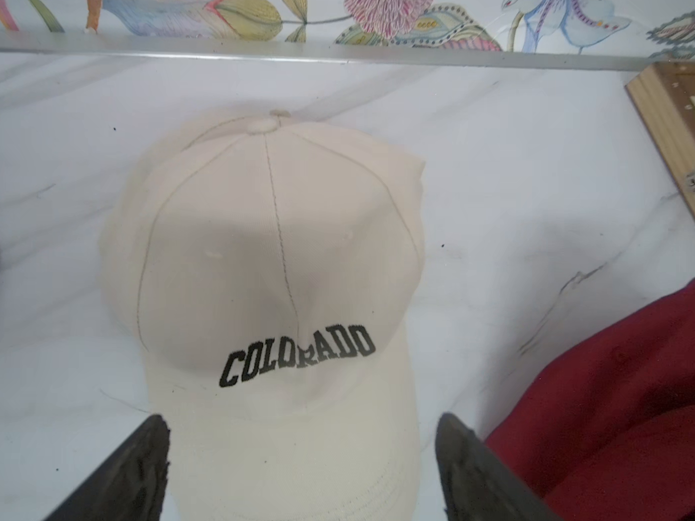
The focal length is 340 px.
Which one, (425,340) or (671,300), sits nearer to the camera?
(671,300)

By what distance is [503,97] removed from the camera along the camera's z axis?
0.356 m

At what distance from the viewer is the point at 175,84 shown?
10.80 inches

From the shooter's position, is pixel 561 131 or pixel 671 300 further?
pixel 561 131

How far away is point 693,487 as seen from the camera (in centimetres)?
17.7

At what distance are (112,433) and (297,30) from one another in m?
0.367

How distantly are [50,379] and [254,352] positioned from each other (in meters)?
0.139

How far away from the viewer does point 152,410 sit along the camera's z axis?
19.5 centimetres

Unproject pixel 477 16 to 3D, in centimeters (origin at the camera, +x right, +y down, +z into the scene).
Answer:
(13.8, -24.7, 37.4)

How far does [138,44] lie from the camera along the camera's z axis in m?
0.293

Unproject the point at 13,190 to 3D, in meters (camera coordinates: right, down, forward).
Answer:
(-0.246, -0.048, 0.215)

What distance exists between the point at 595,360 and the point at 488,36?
342 mm

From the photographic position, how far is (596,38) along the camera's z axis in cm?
43.0

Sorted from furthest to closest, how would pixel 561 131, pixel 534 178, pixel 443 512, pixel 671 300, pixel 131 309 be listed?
1. pixel 561 131
2. pixel 534 178
3. pixel 443 512
4. pixel 671 300
5. pixel 131 309

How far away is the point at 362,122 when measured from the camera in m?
0.307

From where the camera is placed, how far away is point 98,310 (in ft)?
0.682

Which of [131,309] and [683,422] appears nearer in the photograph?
[131,309]

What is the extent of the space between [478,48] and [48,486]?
20.63 inches

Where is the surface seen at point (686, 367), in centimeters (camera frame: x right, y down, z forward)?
(16.7, 4.9, 19.5)

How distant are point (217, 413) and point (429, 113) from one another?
0.296 m

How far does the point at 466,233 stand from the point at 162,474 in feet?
0.873

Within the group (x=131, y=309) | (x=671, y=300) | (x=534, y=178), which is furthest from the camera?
(x=534, y=178)

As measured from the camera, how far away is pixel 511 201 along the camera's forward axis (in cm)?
31.7
